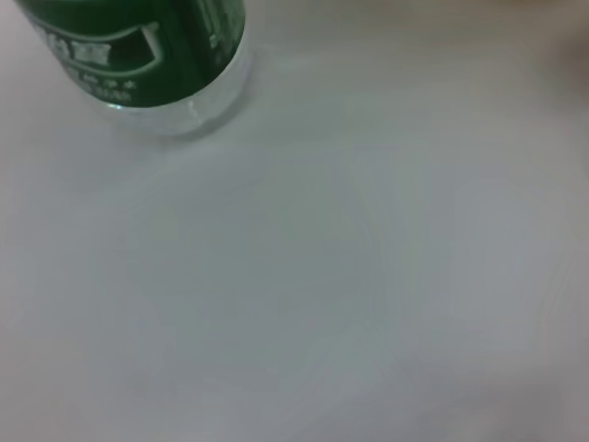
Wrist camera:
Question: From the camera, how far is the bottle seen at (138, 33)?
A: 0.174 m B: 0.290 m C: 0.808 m D: 0.484 m
Answer: A

Question: Checking: how far is pixel (346, 232) from my camera right now?
A: 0.219 m B: 0.111 m C: 0.056 m
Answer: A

Question: I'd like the distance from the camera to pixel (371, 202).
A: 0.053 m B: 0.222 m C: 0.108 m
Answer: B

Question: Can you measure the bottle seen at (138, 33) to pixel (371, 302)?
A: 0.067 m B: 0.044 m C: 0.100 m D: 0.030 m
Answer: C

Question: please estimate depth for pixel (503, 354)
A: 0.053 m B: 0.205 m C: 0.131 m D: 0.084 m
Answer: B

Question: depth from camera for pixel (371, 302)
A: 0.108 m B: 0.416 m C: 0.212 m D: 0.055 m
Answer: C

Question: Please estimate how far pixel (371, 202) lies from pixel (576, 440).
A: 0.088 m B: 0.175 m
Answer: A

Question: please estimate depth for pixel (576, 440)
A: 0.883 m B: 0.417 m C: 0.197 m D: 0.093 m
Answer: C

